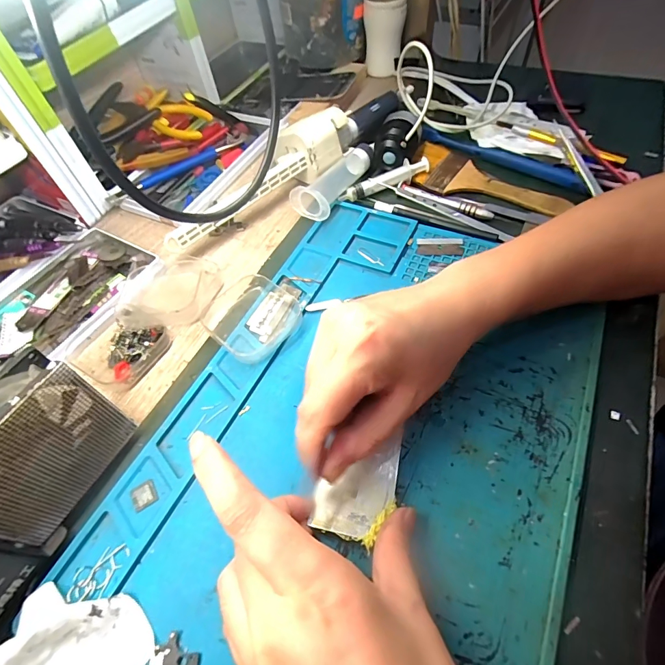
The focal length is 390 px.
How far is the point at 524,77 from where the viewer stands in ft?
1.571

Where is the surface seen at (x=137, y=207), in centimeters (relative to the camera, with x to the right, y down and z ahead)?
(-20.5, -13.2, 40.9)

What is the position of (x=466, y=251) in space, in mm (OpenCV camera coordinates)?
(116, -70, 334)

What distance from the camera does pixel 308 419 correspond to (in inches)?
7.40

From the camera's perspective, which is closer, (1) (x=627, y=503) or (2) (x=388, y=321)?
(2) (x=388, y=321)

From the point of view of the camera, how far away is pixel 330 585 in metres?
0.139

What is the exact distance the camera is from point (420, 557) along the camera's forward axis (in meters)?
0.209

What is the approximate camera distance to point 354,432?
205mm

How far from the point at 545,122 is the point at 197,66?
398 mm

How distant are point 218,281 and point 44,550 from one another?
21.4 cm

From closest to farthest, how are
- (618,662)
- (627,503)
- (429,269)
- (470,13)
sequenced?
(618,662)
(627,503)
(429,269)
(470,13)

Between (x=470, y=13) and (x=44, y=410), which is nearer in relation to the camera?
(x=44, y=410)

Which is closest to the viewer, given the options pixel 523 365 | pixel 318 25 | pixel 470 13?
pixel 523 365

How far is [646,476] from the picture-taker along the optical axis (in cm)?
22.5

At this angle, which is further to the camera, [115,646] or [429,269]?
[429,269]

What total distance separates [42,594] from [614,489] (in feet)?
1.046

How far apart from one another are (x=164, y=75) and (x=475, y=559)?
591 millimetres

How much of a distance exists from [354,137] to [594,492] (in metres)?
0.374

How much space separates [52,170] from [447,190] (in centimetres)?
36.2

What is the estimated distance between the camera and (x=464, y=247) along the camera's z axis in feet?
1.104

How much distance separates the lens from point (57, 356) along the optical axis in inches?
11.53

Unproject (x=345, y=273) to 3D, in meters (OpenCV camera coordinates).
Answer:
(0.011, -0.050, 0.331)

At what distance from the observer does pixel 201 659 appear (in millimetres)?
191
